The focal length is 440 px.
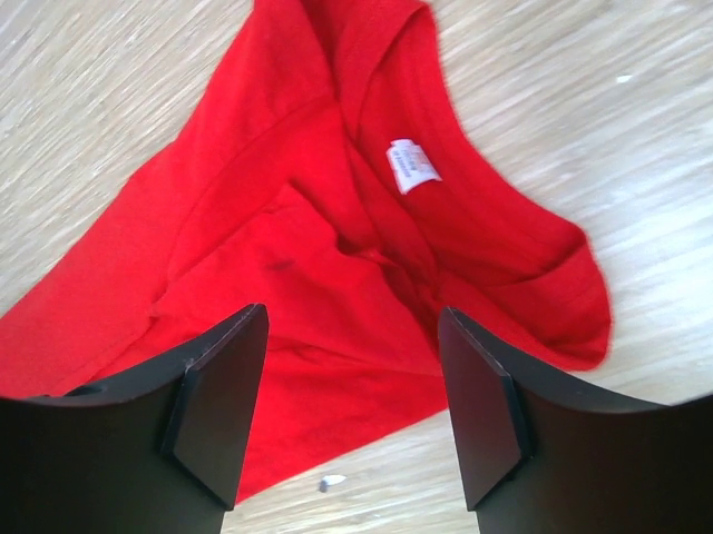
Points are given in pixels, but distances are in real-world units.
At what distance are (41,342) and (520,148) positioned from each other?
41.5 cm

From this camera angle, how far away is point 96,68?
326 mm

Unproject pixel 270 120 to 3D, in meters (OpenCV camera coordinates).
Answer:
(-0.055, -0.091, 0.271)

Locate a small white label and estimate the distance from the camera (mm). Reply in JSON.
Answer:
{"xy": [412, 166], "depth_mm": 232}

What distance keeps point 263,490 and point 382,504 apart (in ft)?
0.297

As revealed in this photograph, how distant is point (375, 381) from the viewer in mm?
269

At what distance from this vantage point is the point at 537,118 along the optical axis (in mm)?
222

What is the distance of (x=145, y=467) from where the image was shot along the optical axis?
0.066 metres

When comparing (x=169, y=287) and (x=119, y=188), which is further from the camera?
(x=119, y=188)

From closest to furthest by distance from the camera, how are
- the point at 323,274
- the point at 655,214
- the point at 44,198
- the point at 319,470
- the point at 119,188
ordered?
the point at 655,214 < the point at 323,274 < the point at 319,470 < the point at 119,188 < the point at 44,198

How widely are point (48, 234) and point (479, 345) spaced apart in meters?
0.394

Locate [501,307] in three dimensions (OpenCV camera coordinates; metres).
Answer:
(0.076, 0.022, 0.230)

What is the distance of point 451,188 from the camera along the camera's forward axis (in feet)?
0.774

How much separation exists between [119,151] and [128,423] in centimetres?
32.3

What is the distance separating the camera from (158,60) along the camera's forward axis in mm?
304

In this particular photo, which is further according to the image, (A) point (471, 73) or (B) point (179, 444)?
(A) point (471, 73)

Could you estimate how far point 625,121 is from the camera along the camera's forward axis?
20.8 cm

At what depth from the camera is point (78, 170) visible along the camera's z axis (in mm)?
345
